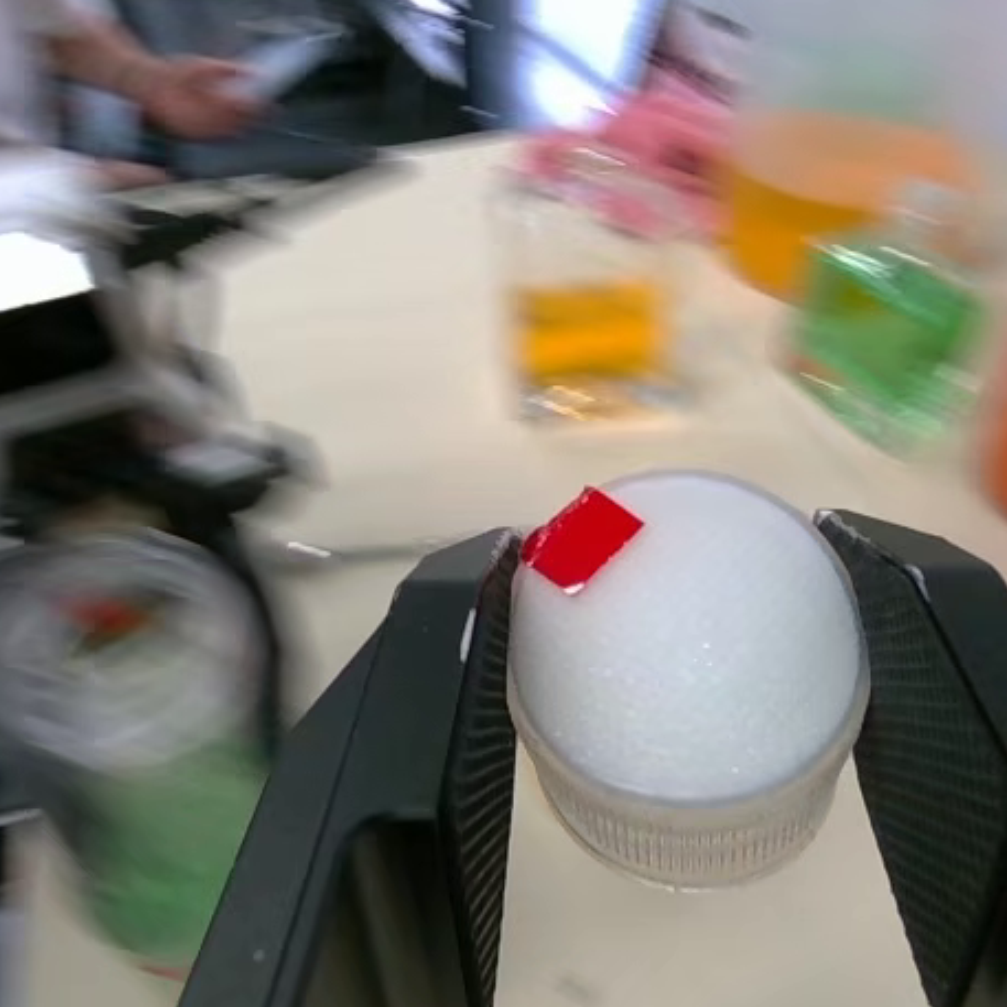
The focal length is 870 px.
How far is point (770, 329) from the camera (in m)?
0.543
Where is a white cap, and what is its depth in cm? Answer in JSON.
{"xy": [688, 664], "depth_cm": 8.1}
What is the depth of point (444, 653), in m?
0.070
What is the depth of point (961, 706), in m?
0.064
